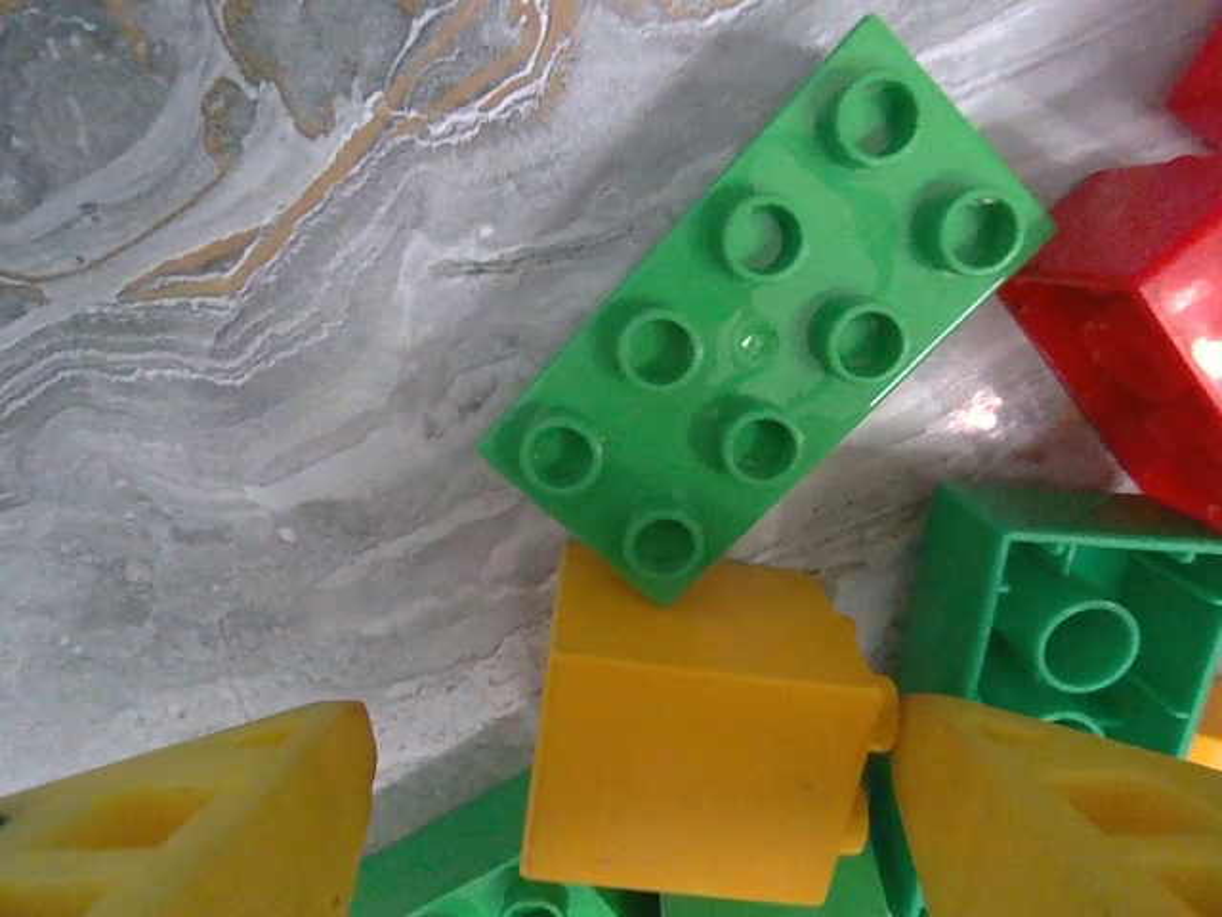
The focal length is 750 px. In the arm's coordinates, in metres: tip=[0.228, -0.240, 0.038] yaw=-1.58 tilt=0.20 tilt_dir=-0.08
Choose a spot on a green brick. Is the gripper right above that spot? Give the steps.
Green brick: pixel (863, 224)
Spot straight below the gripper: (630, 741)
Gap right in the picture ≈ 0.025 m
Gap up in the picture ≈ 0.061 m
Picture right, in the arm's axes = (cos(yaw), sin(yaw)) = (cos(-1.58), sin(-1.58)) = (-0.009, -1.000)
Picture up, in the arm's axes = (-sin(yaw), cos(yaw)) = (1.000, -0.009)
Move = gap right × picture right + gap up × picture up = 0.025 × (-0.009, -1.000) + 0.061 × (1.000, -0.009) = (0.061, -0.026) m
Target = tip + move = (0.228, -0.240) + (0.061, -0.026) = (0.289, -0.266) m
Length of the move = √(0.061² + (-0.026)²) = 0.066 m
Lined up (within 0.02 m)? 0.066 ≥ 0.02, so no
